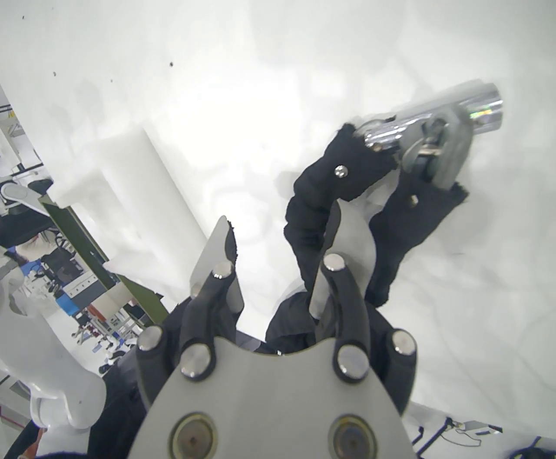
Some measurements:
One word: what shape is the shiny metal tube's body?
Cylindrical
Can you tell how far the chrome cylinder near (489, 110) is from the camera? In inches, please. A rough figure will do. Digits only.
3
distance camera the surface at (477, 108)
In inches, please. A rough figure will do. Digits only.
3
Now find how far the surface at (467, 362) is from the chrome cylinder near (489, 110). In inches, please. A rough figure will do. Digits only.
8
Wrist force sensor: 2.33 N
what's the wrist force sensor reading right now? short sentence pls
The wrist force sensor reads 2.33 N.
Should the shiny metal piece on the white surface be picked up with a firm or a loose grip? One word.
Firm
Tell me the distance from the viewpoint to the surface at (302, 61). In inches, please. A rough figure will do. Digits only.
4
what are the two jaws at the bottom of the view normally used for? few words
Gripping and picking up objects
